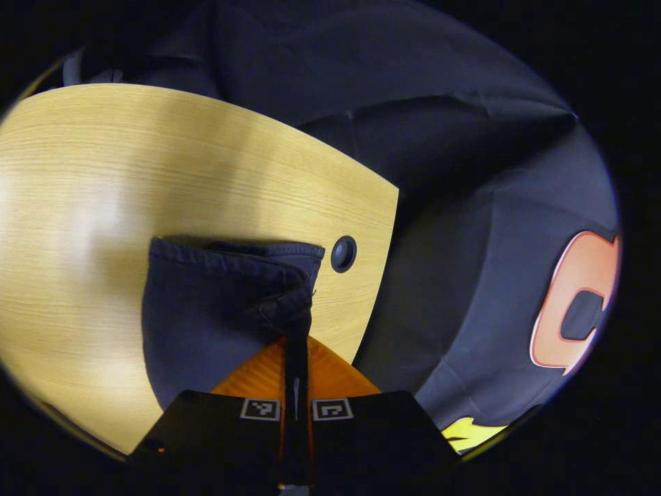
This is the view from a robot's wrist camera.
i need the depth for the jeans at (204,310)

The jeans at (204,310) appears at a camera distance of 0.170 m.

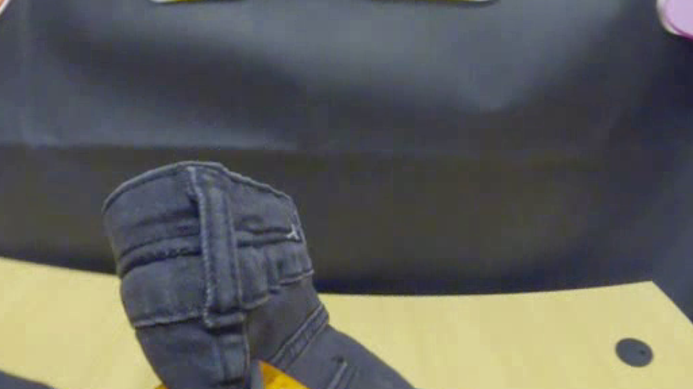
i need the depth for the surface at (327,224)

The surface at (327,224) appears at a camera distance of 0.458 m.

